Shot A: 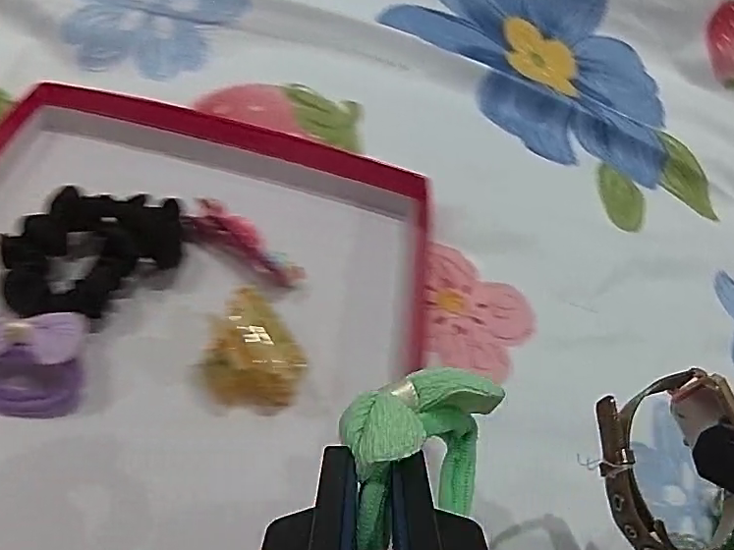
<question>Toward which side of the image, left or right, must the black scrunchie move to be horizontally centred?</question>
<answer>Right.</answer>
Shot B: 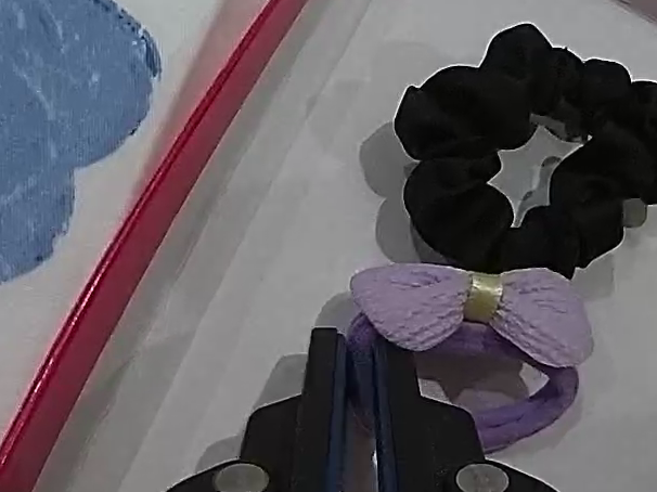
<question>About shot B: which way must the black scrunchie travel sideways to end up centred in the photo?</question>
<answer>Left.</answer>
